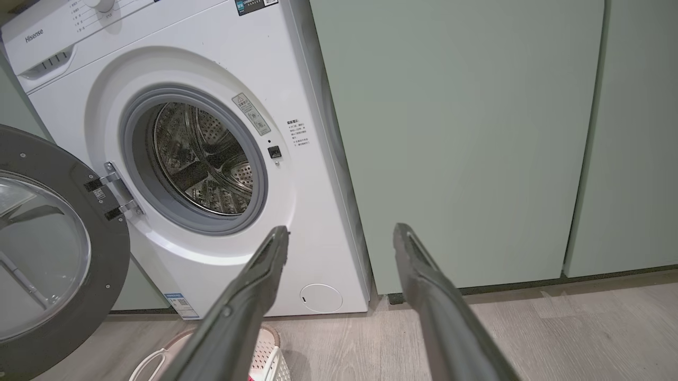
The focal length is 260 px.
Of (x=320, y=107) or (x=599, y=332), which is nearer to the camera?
(x=320, y=107)

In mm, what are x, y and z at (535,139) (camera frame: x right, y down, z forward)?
(341, -90, 436)

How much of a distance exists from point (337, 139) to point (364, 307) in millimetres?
442

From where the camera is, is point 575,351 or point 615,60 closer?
point 615,60

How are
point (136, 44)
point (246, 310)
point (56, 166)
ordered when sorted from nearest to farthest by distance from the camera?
point (246, 310)
point (136, 44)
point (56, 166)

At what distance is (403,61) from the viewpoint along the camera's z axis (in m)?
0.40

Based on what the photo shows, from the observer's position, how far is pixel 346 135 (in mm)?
466

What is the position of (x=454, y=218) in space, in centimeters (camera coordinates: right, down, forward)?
(23.5, 5.3, 52.1)

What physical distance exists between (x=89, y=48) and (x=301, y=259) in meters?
0.59

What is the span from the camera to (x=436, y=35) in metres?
0.38

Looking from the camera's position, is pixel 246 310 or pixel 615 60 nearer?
pixel 246 310

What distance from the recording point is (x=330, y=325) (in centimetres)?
69.5

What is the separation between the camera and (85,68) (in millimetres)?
466

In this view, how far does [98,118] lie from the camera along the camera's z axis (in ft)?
1.73

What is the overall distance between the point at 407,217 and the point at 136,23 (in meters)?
0.60

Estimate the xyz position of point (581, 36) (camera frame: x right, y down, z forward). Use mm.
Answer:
(362, -232, 361)

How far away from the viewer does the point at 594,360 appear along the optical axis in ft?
1.55

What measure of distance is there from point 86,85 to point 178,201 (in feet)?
1.00

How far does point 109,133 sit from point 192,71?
26.3 cm

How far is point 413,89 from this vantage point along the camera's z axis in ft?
1.38

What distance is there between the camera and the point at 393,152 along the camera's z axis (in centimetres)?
47.2

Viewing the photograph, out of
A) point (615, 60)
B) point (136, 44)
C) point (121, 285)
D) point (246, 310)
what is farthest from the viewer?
point (121, 285)

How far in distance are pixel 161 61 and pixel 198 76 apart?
0.232ft
